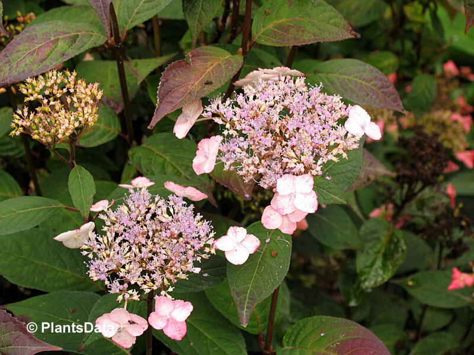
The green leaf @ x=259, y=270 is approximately 2.8 centimetres in width.
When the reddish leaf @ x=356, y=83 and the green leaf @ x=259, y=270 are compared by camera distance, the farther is the reddish leaf.
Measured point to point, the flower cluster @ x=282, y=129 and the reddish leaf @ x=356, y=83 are 8.3 centimetres apart.
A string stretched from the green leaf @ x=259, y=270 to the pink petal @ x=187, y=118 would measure 9.8 centimetres.
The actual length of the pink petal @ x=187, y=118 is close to 2.5 centimetres.
